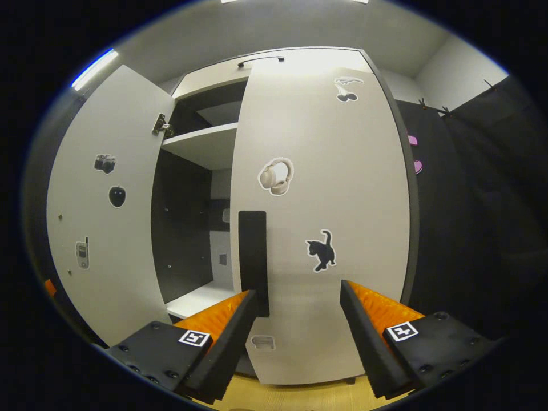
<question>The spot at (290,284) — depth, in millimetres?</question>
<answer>~217 mm</answer>
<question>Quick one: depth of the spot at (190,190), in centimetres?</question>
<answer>~55.1 cm</answer>
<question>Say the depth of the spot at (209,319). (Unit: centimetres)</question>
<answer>~9.0 cm</answer>
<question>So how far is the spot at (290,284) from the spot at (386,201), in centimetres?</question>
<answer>~17.9 cm</answer>
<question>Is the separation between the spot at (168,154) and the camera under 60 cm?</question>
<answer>yes</answer>
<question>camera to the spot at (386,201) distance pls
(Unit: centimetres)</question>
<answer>~20.8 cm</answer>
